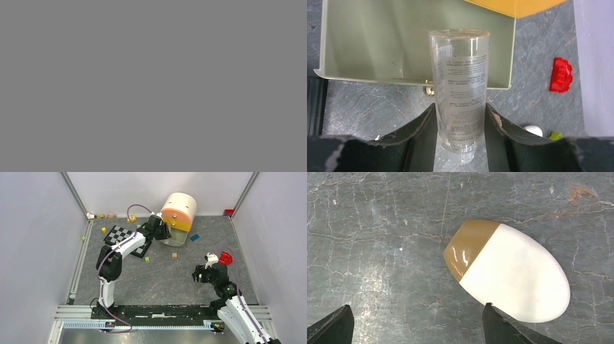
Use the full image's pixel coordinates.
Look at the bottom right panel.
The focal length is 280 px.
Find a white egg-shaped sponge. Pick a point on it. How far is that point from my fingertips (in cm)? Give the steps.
Where the fingertips would meet: pixel (417, 312), depth ≈ 15.0 cm
White egg-shaped sponge: pixel (509, 273), depth ≈ 20.4 cm
Ahead = object depth − fingertip depth = 20.4 − 15.0 = 5.4 cm
Right of the fingertips ≈ 6.7 cm
Down from the fingertips ≈ -2.2 cm
Straight-line distance = √(ahead² + right² + down²) = √(5.4² + 6.7² + (-2.2)²) = 8.9 cm
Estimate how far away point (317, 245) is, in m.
0.264
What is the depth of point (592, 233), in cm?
21.7
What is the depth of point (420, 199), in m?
0.245
